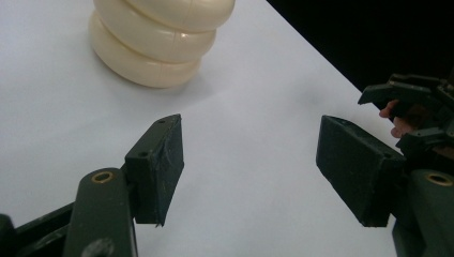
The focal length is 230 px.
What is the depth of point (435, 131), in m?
0.24
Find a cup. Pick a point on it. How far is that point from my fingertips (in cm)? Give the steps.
Where the fingertips would meet: pixel (247, 132), depth ≈ 11.2 cm
Cup: pixel (162, 36), depth ≈ 16.8 cm
Forward = object depth - fingertip depth = 16.8 - 11.2 = 5.6 cm
Right of the fingertips ≈ -5.7 cm
Down from the fingertips ≈ -6.9 cm
Distance = sqrt(forward^2 + right^2 + down^2) = sqrt(5.6^2 + (-5.7)^2 + (-6.9)^2) = 10.6 cm
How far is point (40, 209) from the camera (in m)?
0.13
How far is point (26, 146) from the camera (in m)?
0.14
